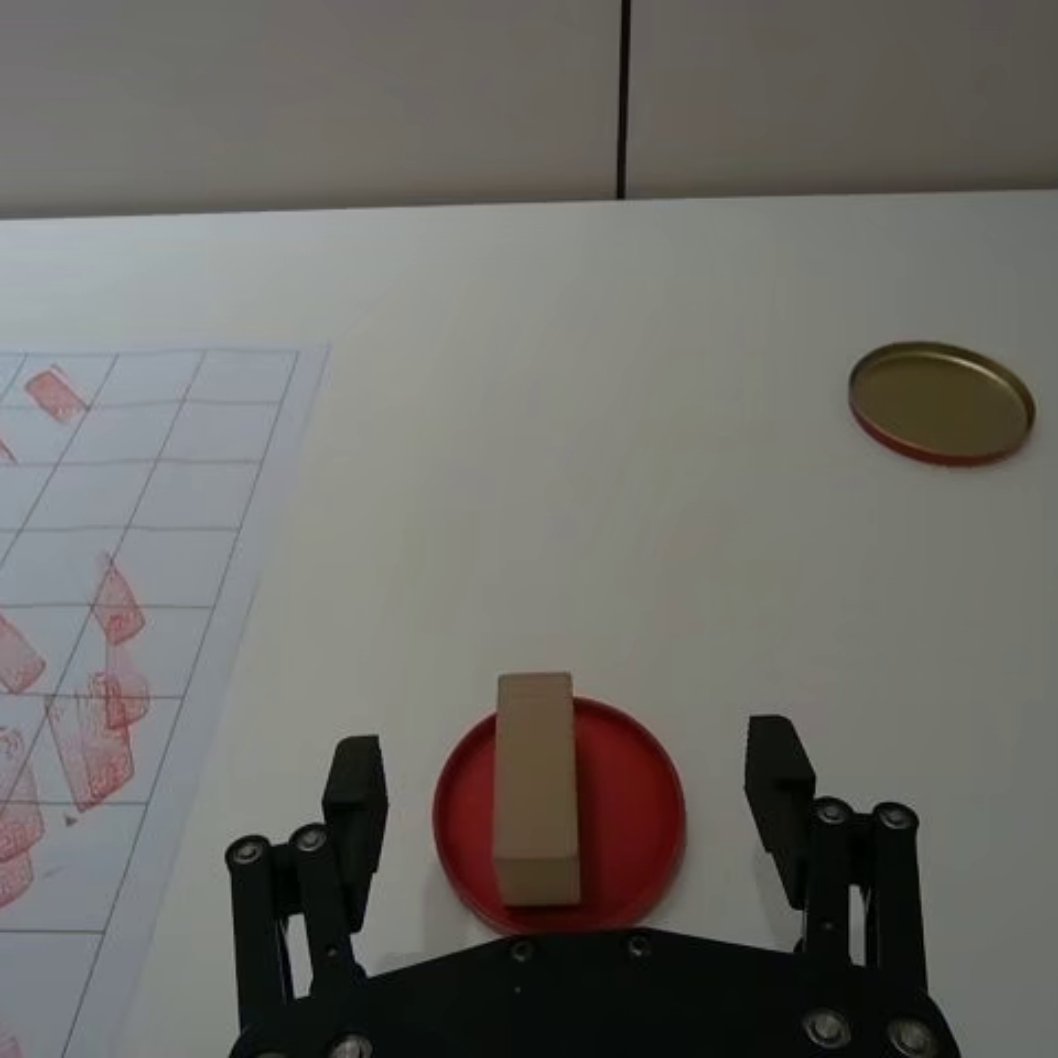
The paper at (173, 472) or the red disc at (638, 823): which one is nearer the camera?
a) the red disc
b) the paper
a
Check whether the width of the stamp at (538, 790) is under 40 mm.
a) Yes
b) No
a
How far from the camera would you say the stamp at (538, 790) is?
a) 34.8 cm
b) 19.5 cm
b
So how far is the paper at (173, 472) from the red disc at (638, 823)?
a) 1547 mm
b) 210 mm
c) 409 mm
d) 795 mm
b
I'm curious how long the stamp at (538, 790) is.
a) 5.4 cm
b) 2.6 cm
a
